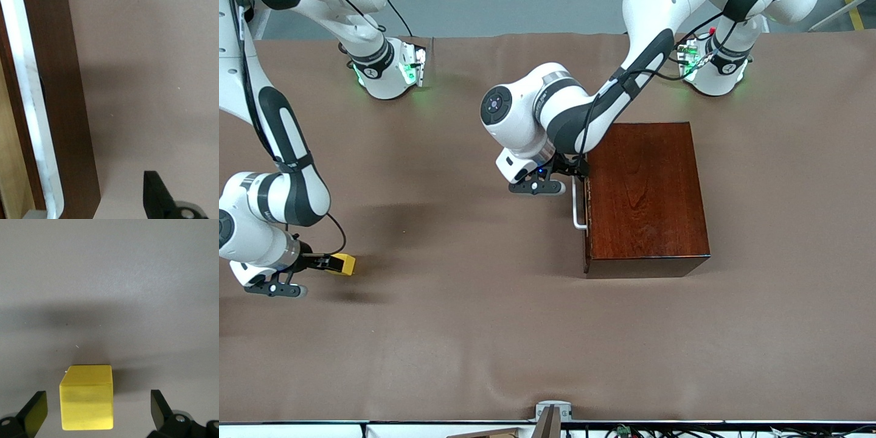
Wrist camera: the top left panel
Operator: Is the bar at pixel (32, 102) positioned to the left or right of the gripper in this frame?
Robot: Left
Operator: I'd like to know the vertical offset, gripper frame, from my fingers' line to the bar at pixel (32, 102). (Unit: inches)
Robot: Up 2.2 inches
